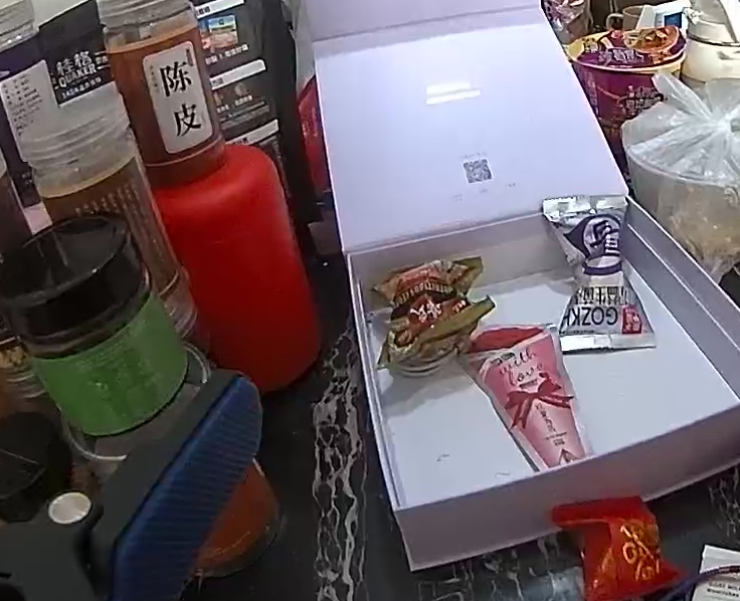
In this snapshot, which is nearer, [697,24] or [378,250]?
[378,250]

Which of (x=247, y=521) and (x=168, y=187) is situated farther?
(x=168, y=187)

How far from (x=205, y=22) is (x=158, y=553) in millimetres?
418

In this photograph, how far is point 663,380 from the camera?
363 millimetres

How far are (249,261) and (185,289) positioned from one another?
4.9cm

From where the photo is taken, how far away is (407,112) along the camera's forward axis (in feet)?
1.603

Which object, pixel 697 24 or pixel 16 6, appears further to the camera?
pixel 697 24

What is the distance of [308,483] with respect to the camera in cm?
36.6

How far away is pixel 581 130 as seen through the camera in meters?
0.465

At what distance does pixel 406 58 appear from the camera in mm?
513

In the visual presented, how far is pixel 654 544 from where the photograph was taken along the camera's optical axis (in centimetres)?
25.8

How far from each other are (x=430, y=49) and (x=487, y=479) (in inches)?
14.59

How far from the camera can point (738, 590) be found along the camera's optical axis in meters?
0.237

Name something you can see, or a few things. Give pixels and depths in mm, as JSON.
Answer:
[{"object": "red candy packet", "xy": [617, 550], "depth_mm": 255}, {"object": "tied plastic bag", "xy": [708, 153], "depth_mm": 398}, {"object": "red bottle", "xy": [235, 263], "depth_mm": 369}, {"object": "silver sachet", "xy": [597, 283], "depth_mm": 397}, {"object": "open lilac box", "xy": [718, 314], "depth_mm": 343}, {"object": "pink cone packet", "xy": [532, 404], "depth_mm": 359}]

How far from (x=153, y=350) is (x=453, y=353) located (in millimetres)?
218

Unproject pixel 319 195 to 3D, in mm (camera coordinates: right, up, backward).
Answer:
(-45, 89, -528)

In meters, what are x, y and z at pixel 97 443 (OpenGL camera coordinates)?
(-0.128, -0.069, -0.263)

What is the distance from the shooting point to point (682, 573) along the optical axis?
0.866 ft
